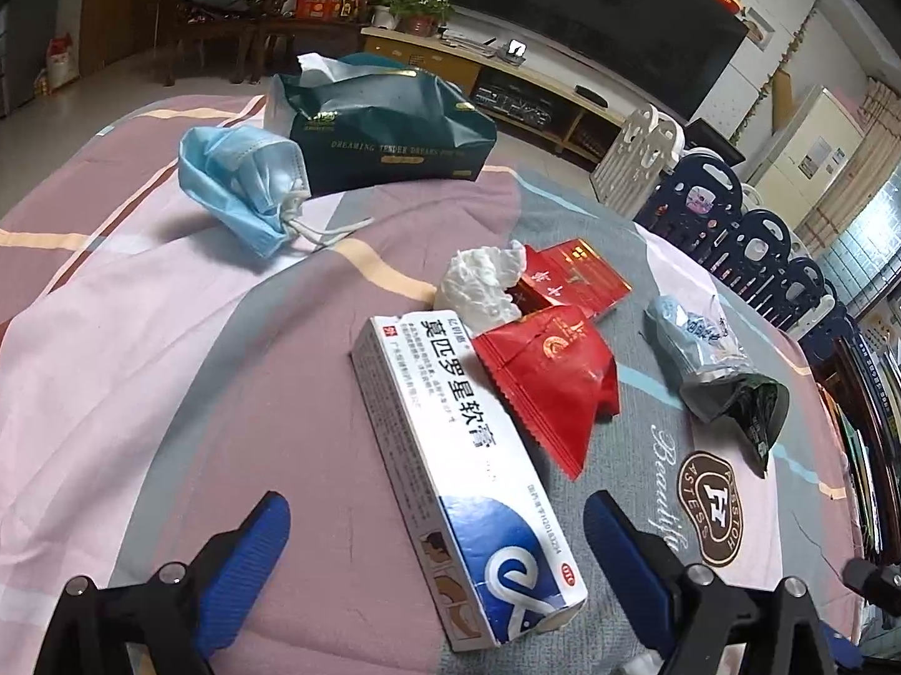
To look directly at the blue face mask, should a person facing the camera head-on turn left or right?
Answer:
Right
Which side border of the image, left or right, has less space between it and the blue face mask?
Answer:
Left
